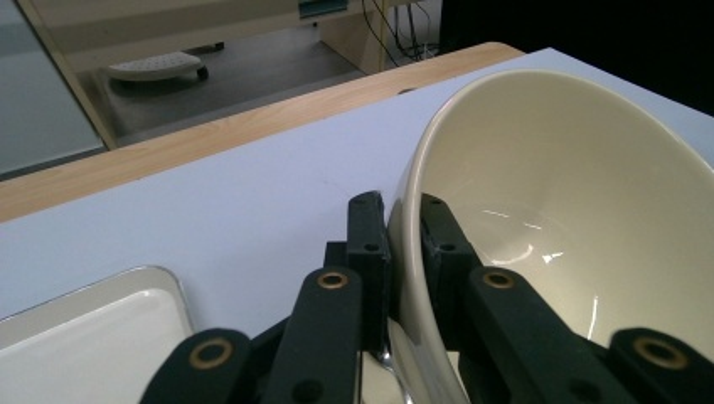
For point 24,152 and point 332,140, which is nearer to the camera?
point 332,140

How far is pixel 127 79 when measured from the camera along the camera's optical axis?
1548 millimetres

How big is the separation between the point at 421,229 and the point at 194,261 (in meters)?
0.24

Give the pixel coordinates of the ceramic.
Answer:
(541, 228)

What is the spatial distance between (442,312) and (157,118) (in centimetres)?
166.4

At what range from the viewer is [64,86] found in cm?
108.5

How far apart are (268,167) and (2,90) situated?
1.15 metres

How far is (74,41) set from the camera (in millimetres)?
1054

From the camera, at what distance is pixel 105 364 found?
0.22 metres

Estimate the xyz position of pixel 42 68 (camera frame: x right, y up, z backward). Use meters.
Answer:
(-0.896, 0.382, -1.032)

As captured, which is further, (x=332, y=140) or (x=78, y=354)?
(x=332, y=140)

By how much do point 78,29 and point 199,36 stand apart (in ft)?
1.09

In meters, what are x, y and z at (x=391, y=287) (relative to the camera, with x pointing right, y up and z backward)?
(0.008, -0.019, -0.083)

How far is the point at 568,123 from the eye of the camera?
0.12 metres

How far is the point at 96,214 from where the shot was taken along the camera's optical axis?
0.31 m

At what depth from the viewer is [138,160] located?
395 millimetres

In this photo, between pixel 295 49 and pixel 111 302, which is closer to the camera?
pixel 111 302

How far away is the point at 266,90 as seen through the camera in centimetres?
163.8
